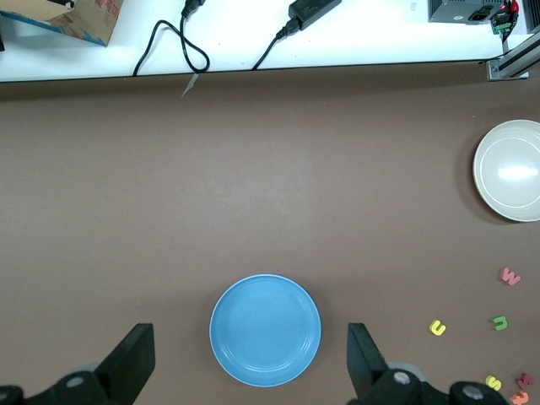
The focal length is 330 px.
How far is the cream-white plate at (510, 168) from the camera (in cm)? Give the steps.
Real size: about 19.0 cm
Edges: (506, 121), (506, 218)
Size in pixels = 218 - 121 = 97 px
Depth = focal length * real size / size in pixels = 330 * 19.0 / 97 = 64.6 cm
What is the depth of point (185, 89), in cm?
62.4
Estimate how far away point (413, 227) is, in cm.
62.6
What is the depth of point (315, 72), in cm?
63.7
